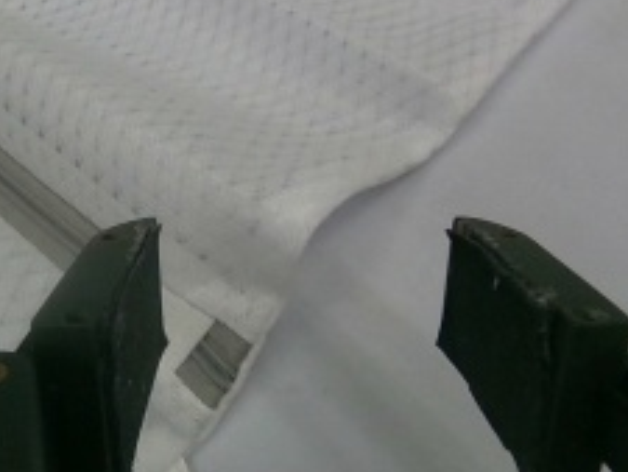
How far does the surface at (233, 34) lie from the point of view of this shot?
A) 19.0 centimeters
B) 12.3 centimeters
A
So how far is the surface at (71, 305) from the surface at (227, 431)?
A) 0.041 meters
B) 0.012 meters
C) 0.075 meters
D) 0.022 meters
C
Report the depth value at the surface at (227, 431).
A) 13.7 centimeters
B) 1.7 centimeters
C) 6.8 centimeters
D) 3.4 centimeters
A
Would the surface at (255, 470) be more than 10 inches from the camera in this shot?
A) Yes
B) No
B
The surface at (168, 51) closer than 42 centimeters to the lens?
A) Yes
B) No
A
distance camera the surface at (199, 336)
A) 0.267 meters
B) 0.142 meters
B
